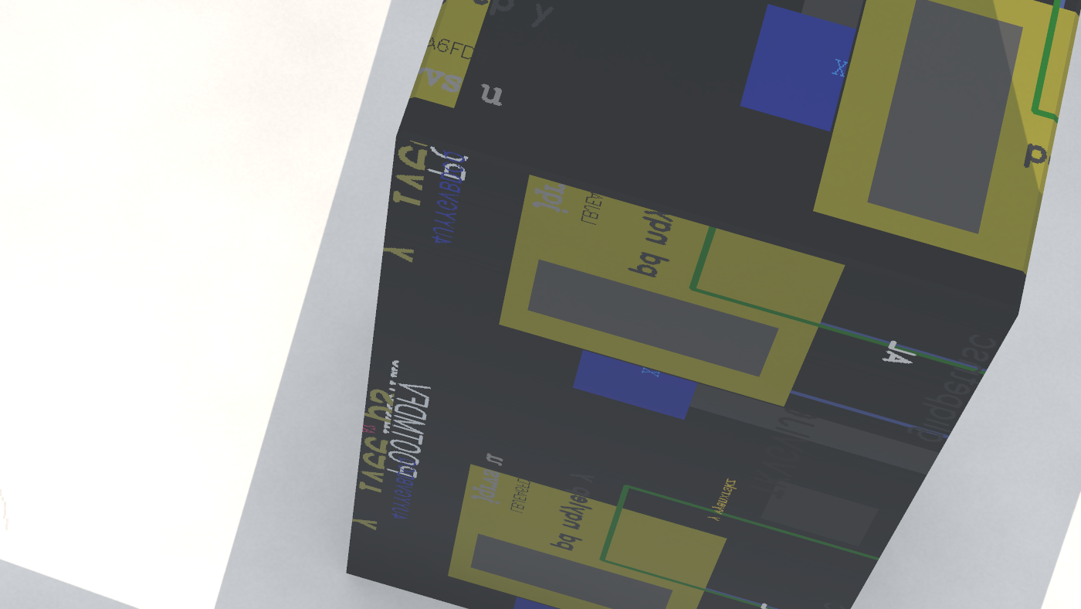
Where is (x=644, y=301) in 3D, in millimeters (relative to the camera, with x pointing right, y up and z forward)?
(16, 1, 404)

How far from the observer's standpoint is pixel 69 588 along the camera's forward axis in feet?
1.707

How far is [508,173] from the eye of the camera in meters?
0.382

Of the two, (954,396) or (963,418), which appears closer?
(954,396)

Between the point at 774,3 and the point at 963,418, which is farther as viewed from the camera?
the point at 963,418

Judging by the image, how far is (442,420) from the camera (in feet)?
1.499

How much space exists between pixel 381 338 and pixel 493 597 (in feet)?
0.319

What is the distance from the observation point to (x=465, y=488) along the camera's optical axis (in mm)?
478

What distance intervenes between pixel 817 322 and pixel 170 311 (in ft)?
0.635

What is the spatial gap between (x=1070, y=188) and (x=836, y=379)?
19.6 cm

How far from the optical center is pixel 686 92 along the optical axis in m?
0.390

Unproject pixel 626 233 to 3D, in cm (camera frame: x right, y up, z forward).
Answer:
(1.2, 1.0, 38.8)

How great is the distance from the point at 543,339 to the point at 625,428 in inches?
1.09

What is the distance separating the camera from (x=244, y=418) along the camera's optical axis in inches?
21.29

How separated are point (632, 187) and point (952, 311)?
0.049 meters

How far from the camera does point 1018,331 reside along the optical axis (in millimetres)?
569

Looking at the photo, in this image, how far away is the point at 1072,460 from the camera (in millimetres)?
557

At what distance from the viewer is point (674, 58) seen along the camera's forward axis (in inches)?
15.44

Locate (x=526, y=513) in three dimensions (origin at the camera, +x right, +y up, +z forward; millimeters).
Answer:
(-3, -37, 481)

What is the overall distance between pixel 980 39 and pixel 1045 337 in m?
0.181
